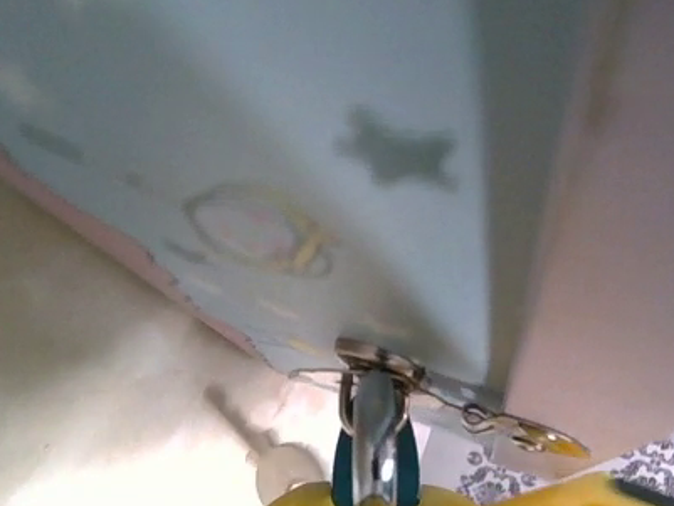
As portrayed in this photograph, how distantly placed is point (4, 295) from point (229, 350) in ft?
0.228

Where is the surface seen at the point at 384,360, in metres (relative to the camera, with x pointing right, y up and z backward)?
(0.007, -0.015, -0.090)

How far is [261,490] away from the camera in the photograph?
0.654ft

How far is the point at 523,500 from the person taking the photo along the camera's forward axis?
0.128 meters

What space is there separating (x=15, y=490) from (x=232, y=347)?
0.060 m

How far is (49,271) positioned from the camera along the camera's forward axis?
0.301 feet

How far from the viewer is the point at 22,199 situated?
0.275 feet

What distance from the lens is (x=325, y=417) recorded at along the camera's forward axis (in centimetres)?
24.2

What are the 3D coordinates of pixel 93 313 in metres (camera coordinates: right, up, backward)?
(-0.037, -0.009, -0.103)

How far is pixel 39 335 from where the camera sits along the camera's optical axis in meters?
0.093

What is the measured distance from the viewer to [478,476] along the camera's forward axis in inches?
24.70

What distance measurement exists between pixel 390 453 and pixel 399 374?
0.042 feet

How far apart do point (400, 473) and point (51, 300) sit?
5.4 cm

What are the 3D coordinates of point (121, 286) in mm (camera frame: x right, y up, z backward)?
(-34, -5, -108)

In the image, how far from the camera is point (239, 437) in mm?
171

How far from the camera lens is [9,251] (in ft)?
0.277
